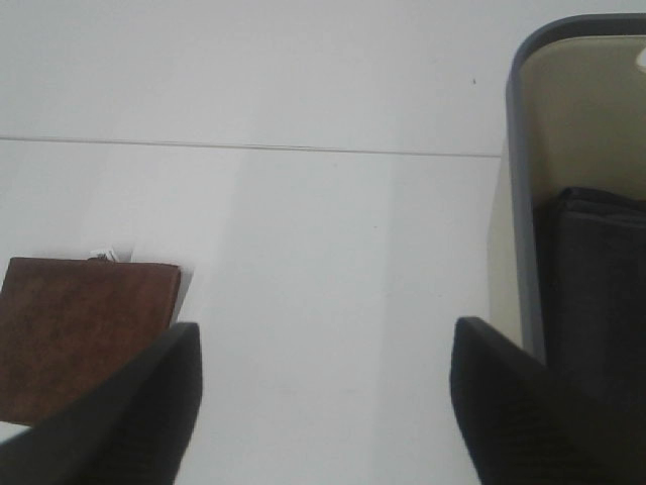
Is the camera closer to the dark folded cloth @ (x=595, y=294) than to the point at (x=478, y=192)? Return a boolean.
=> True
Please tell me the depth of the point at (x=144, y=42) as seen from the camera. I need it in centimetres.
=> About 64.9 cm.
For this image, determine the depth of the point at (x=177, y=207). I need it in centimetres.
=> About 52.3 cm.
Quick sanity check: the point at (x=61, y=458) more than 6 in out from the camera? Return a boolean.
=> False
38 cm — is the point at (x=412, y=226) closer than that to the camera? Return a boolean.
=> False
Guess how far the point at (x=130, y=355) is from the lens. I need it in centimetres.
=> About 43.6 cm.
